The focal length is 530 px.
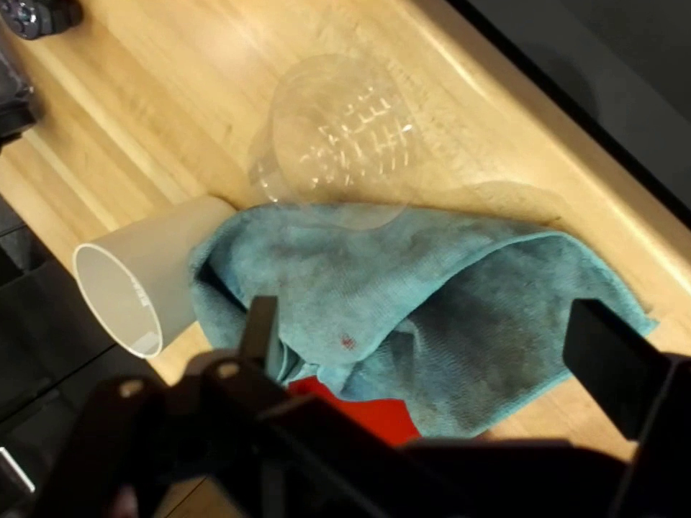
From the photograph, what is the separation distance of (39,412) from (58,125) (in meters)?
1.876

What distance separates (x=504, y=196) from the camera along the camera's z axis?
29.9 cm

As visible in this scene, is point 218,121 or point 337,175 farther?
point 218,121

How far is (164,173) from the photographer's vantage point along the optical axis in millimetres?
474

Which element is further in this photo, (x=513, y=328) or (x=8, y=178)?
(x=8, y=178)

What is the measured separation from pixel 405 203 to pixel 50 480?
28.1cm

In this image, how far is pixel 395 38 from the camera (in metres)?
0.292

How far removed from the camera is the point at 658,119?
1032 mm

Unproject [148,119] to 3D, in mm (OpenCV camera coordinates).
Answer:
(-170, -121, 451)

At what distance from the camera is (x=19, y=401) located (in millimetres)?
2001

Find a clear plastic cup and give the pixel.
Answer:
(341, 137)

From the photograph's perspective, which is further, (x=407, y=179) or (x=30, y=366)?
(x=30, y=366)

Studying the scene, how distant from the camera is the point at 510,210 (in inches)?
11.83

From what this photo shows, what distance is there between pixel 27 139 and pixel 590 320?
2.113 feet

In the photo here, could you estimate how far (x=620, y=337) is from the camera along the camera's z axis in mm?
136

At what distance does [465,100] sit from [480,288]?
11.2cm

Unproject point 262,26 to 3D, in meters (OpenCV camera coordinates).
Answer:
(-0.054, -0.150, 0.339)

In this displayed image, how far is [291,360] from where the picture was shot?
14.13 inches
